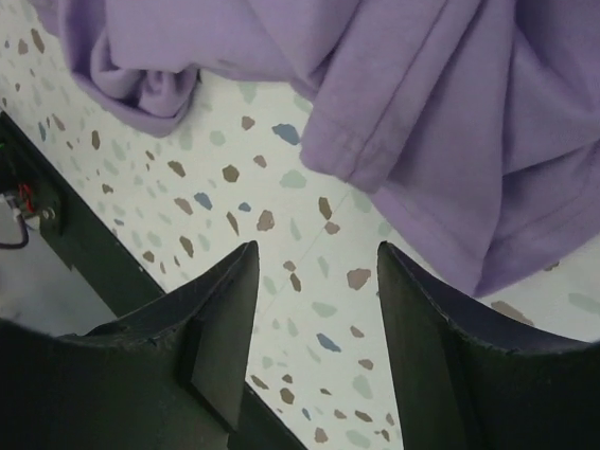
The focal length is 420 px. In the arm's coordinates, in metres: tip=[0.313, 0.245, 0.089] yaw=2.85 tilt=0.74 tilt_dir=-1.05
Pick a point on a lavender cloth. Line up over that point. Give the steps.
Lavender cloth: pixel (474, 74)
Spot straight below the gripper: (386, 202)
Offset right in the image ≈ 0.038 m
Offset up in the image ≈ 0.061 m
Image right, in the arm's axes = (cos(yaw), sin(yaw)) = (cos(2.85), sin(2.85)) = (-0.958, 0.287)
Image up, in the arm's axes = (-sin(yaw), cos(yaw)) = (-0.287, -0.958)
Move = offset right × image right + offset up × image up = 0.038 × (-0.958, 0.287) + 0.061 × (-0.287, -0.958) = (-0.054, -0.048) m
Goal = tip + move = (0.313, 0.245) + (-0.054, -0.048) = (0.259, 0.197) m
Distance to move = √((-0.054)² + (-0.048)²) = 0.072 m
Lined up before the move (within 0.02 m)? 0.072 ≥ 0.02, so no
